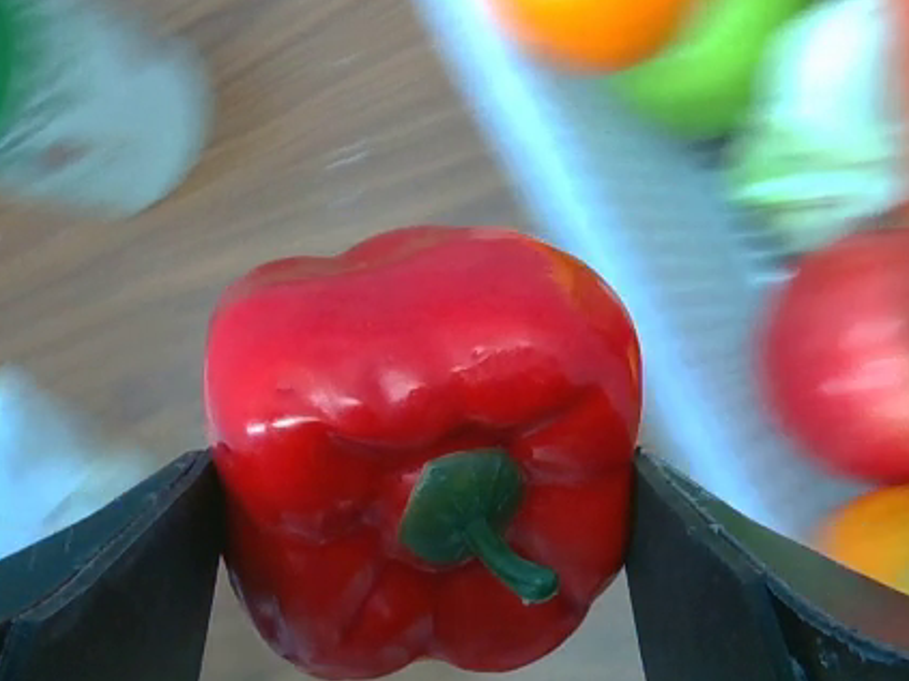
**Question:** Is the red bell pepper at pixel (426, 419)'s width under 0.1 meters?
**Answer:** yes

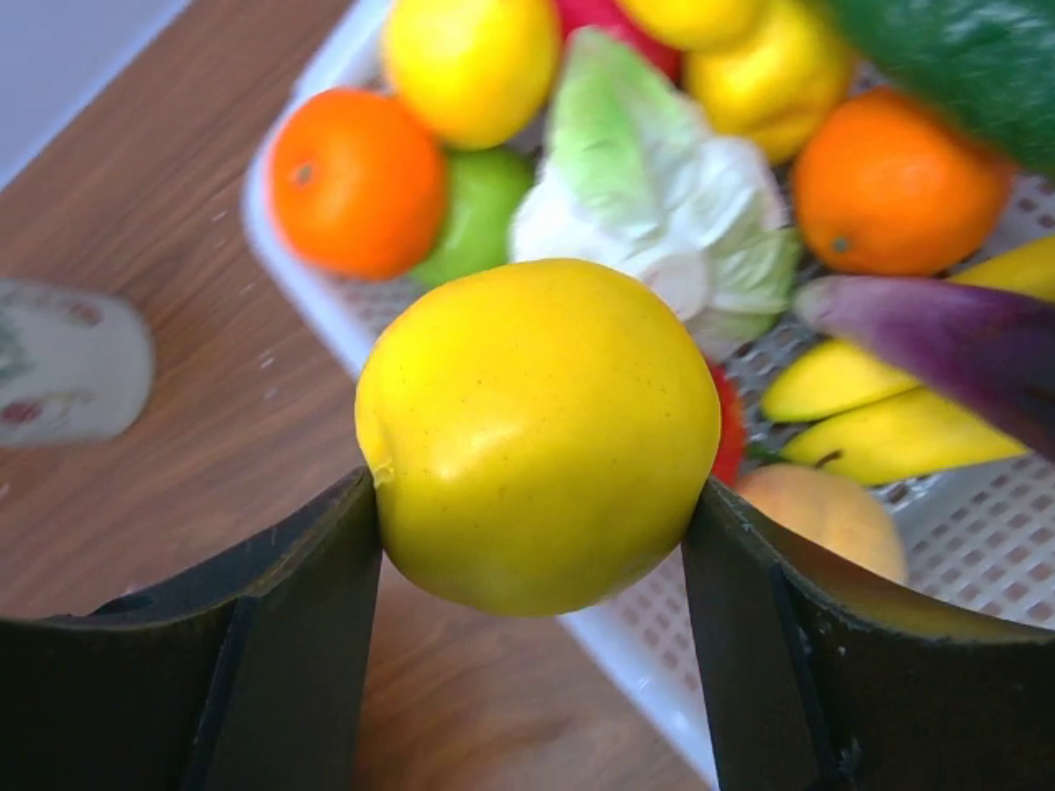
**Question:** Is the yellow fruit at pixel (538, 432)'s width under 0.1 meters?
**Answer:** yes

